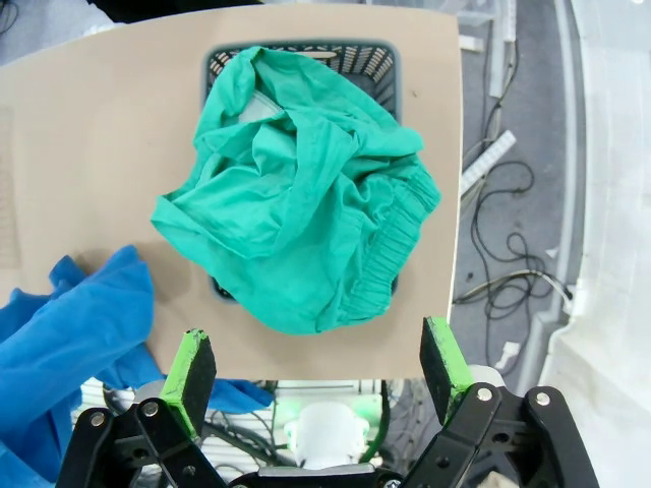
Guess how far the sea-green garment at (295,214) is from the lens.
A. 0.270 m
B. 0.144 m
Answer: A
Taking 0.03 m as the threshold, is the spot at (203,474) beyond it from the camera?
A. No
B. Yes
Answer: B
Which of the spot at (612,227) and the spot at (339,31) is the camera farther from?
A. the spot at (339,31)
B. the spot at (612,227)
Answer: B
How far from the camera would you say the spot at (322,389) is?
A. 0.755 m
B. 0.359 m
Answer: A
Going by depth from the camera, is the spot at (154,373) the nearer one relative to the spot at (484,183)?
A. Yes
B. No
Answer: A
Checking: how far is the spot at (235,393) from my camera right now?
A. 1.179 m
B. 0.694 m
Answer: B
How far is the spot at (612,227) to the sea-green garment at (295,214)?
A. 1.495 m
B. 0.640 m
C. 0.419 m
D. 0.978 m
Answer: A
